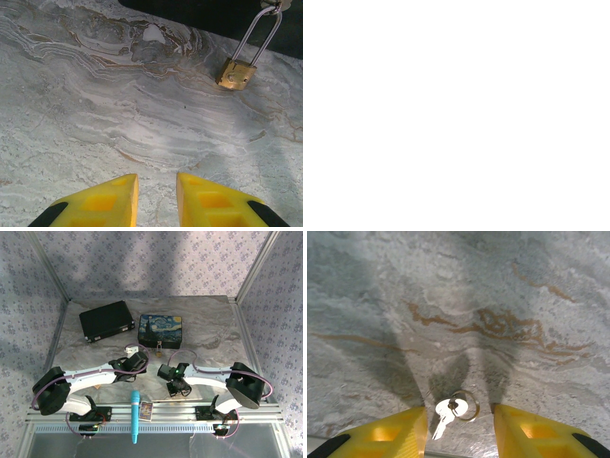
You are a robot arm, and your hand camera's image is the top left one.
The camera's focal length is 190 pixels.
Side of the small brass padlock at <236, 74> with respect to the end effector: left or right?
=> right
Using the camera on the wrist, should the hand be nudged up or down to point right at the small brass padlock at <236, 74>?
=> up
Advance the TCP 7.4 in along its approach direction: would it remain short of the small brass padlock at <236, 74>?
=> no
